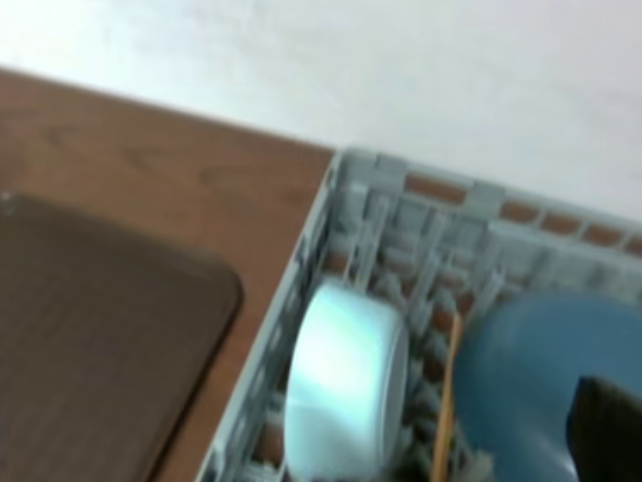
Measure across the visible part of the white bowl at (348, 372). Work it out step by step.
Real size: about 10.1 cm
Edges: (332, 477), (362, 294)
Apparent size = sqrt((362 - 332)^2 + (477 - 294)^2) = 185 px
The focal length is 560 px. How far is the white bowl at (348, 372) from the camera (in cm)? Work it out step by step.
Depth = focal length * real size / apparent size = 560 * 10.1 / 185 = 30.6 cm
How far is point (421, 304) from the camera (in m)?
0.509
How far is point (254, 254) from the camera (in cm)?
56.7
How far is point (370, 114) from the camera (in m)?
0.651
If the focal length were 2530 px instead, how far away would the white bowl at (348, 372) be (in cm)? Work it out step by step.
Depth = focal length * real size / apparent size = 2530 * 10.1 / 185 = 138.1 cm
